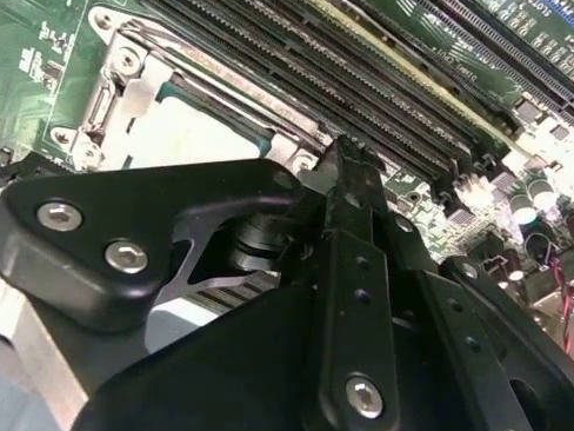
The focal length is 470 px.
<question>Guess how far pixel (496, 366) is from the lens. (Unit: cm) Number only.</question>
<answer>7.8</answer>
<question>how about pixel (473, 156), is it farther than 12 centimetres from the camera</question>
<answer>yep</answer>
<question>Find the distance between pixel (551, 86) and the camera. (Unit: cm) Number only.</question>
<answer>13.1</answer>
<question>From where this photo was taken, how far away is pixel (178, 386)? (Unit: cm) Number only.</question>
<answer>6.2</answer>
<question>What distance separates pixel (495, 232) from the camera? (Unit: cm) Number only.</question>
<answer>18.5</answer>
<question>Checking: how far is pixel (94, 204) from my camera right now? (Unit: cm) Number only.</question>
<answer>7.8</answer>
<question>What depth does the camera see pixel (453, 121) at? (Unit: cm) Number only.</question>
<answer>15.1</answer>
